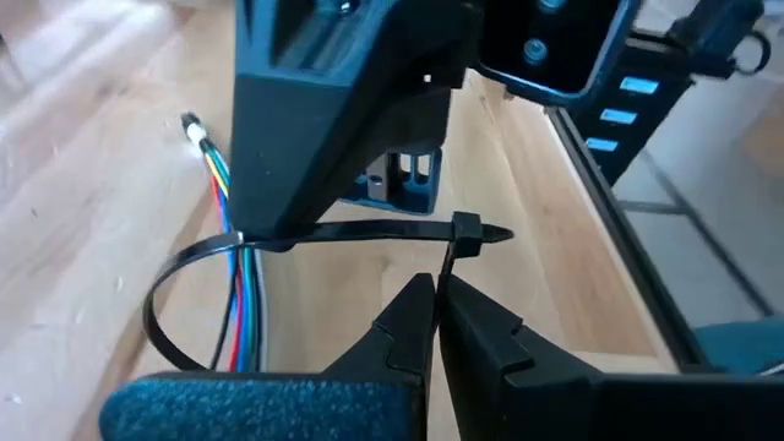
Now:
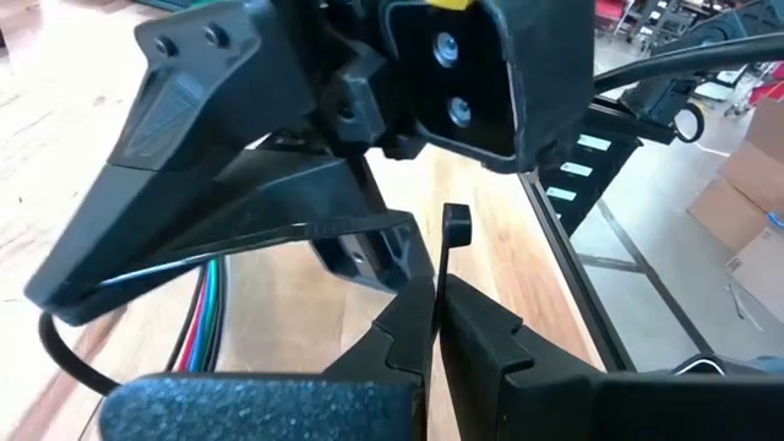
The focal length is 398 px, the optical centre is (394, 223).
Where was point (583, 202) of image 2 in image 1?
[626, 152]
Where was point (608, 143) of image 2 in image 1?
[654, 86]
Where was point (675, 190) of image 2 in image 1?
[722, 124]
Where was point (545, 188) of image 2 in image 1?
[585, 140]
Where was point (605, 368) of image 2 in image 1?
[671, 354]
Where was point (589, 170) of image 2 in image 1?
[633, 117]
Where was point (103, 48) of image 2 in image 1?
[103, 33]
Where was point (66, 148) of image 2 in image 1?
[76, 151]
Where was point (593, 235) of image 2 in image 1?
[631, 181]
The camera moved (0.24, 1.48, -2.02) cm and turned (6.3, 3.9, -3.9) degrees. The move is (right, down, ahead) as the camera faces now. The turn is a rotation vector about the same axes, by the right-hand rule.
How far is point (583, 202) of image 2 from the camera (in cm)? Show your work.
In image 1: (626, 152)
Lens distortion: small
With the camera's turn undone = (626, 152) rotated by (-6.3, -3.9, 3.9) degrees = (591, 212)
Shift in y = 212 - 202 = 10 px
Pixels from centre = 212 - 223 = -11 px
Depth = (focal length * move down - pixels from centre * move ahead) / shift = (398 * 1.48 - (-11) * (-2.02)) / 10 = (589.04 - 22.22) / 10 = 566.82 / 10 = 56.7 cm
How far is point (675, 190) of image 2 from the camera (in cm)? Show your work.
In image 1: (722, 124)
Lens distortion: small
With the camera's turn undone = (722, 124) rotated by (-6.3, -3.9, 3.9) degrees = (678, 193)
Shift in x = 678 - 675 = 3 px, too small to triangulate
Estimated depth: about 260.6 cm
